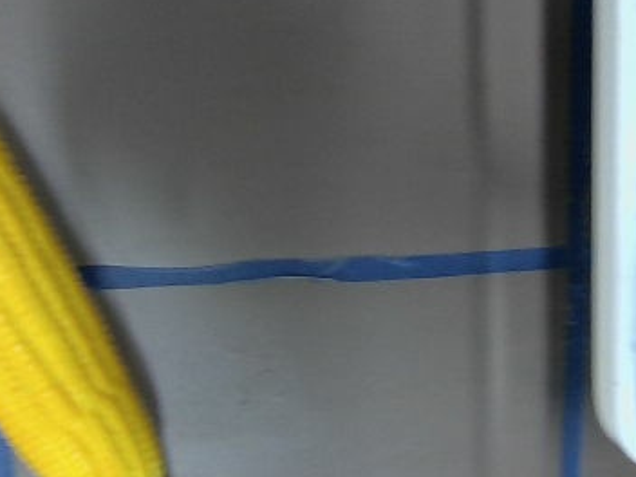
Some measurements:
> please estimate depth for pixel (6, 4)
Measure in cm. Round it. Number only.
30
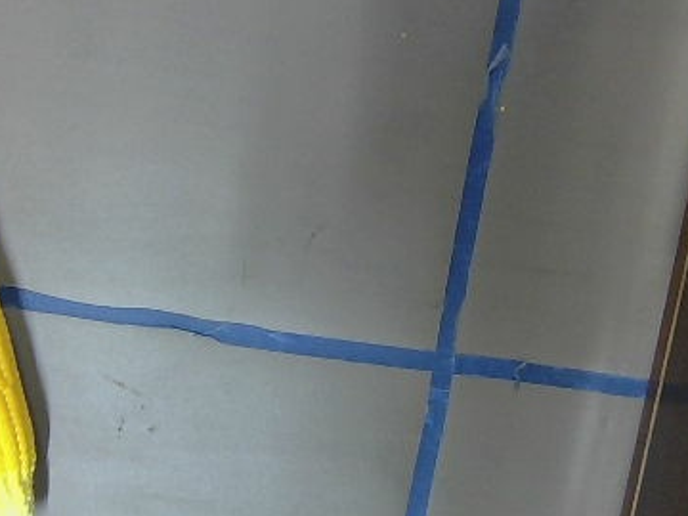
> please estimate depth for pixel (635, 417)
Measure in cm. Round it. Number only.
43
